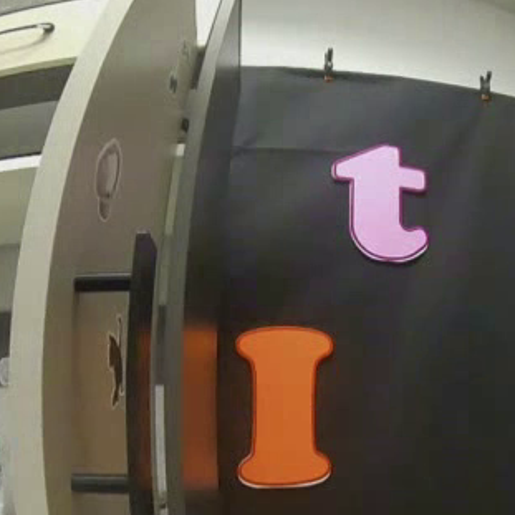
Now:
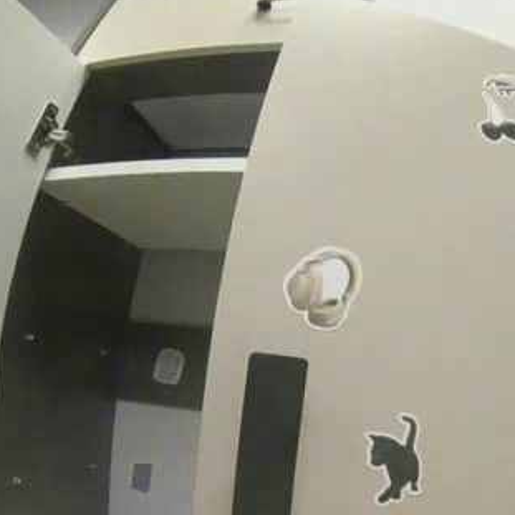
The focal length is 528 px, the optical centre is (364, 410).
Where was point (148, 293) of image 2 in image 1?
out of view
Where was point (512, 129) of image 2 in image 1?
hidden
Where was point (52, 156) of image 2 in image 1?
out of view
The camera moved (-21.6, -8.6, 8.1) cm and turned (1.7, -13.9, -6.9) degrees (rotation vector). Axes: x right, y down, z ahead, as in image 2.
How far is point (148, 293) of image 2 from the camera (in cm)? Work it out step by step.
In image 1: out of view, so can't triangulate
Estimated depth ≈ 70.0 cm
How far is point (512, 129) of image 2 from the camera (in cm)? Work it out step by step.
In image 1: hidden, so can't triangulate
Estimated depth ≈ 35.1 cm
